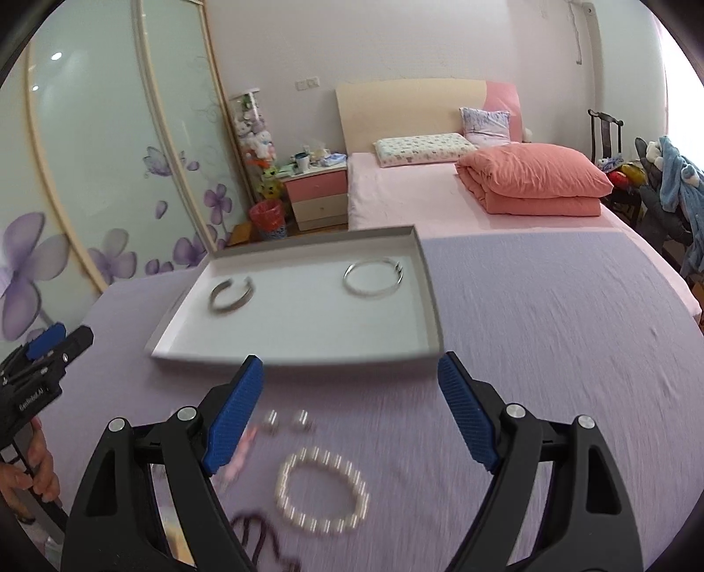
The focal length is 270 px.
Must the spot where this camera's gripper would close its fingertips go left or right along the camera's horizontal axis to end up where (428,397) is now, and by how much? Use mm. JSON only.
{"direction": "right", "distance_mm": 62}

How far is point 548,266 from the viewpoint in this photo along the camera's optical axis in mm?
289

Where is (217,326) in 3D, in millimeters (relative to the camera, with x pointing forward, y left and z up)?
(305, 166, -51)

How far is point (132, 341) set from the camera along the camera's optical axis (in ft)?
1.02

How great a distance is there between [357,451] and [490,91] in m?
2.38

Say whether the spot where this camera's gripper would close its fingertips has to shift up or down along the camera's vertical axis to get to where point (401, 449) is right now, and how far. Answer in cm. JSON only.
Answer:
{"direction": "down", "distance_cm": 8.5}

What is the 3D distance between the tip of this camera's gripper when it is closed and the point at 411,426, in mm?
101

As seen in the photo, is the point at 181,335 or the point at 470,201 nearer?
the point at 181,335

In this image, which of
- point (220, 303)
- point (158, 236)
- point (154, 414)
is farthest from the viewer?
point (158, 236)

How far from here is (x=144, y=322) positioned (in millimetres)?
342

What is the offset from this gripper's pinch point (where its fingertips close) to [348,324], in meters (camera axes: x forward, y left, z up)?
(0.147, 0.004, -0.004)

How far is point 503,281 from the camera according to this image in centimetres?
28.5

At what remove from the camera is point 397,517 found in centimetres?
13.2

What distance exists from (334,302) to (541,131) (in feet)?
8.58

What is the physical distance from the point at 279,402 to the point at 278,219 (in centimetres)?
182.3

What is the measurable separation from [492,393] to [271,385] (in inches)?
8.11

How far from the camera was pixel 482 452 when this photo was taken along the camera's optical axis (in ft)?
0.20

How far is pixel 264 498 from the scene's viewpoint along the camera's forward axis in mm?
151

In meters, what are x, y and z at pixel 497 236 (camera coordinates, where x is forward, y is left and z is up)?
(0.358, -0.217, 0.074)

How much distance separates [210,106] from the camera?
145.2 centimetres

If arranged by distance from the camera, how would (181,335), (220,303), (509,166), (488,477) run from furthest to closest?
1. (509,166)
2. (220,303)
3. (181,335)
4. (488,477)

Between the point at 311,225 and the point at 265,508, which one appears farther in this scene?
the point at 311,225

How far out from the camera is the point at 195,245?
4.586 ft

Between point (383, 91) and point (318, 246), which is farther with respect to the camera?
point (383, 91)

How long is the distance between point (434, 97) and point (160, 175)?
6.220ft

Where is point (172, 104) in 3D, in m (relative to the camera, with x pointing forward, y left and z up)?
(1.055, 1.049, 1.060)

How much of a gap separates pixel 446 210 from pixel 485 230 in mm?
211
